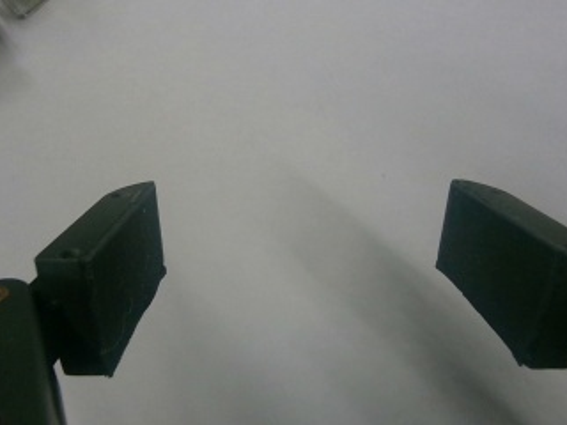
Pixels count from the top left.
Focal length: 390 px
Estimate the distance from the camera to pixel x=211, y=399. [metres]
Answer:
0.133 meters.
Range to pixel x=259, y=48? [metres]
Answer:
0.207 meters.
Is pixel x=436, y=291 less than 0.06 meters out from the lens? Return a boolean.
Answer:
False
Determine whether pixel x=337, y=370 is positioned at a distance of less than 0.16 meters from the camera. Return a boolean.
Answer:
True
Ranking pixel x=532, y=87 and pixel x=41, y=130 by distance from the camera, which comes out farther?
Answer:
Pixel x=41, y=130.
